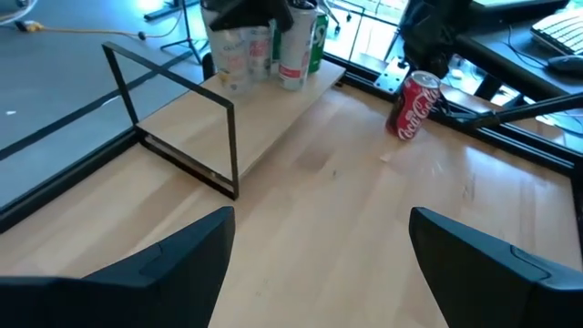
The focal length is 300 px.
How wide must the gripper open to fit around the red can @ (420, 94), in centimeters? 6.3 centimeters.
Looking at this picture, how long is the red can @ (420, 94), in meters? 0.126 meters.
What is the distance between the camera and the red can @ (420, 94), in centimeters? 51.2 centimeters.
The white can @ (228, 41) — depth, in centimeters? 45.0 centimeters.
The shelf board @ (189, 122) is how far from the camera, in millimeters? 486 millimeters.
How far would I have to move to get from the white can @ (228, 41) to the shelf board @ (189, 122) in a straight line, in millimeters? 144 millimeters.
